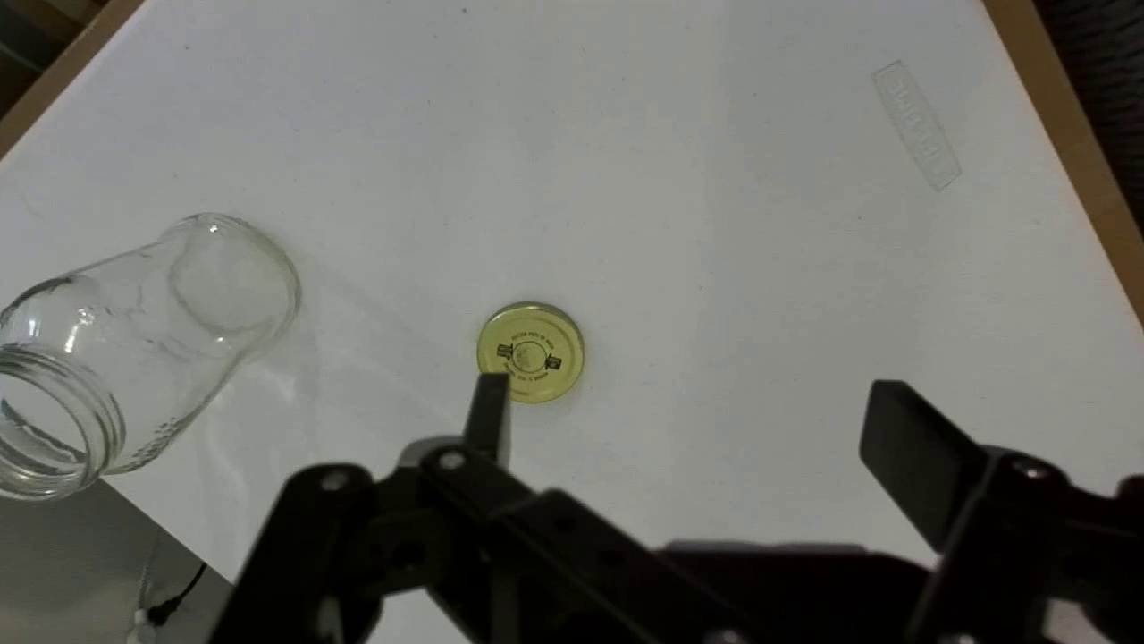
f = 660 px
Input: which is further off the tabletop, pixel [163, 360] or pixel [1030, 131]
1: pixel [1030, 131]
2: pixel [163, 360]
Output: 2
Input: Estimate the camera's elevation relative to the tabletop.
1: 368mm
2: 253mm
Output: 1
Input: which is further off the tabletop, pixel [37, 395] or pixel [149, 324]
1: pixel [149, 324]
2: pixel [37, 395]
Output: 2
